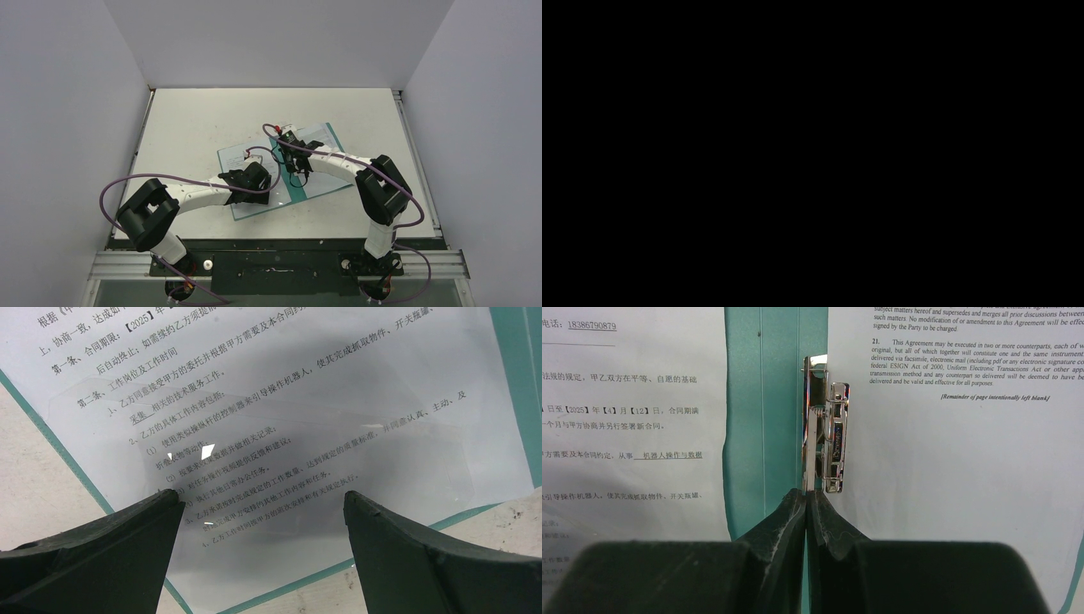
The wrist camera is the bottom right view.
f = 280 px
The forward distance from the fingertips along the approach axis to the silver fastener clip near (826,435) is 0.028 m.
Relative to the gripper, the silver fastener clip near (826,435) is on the right.
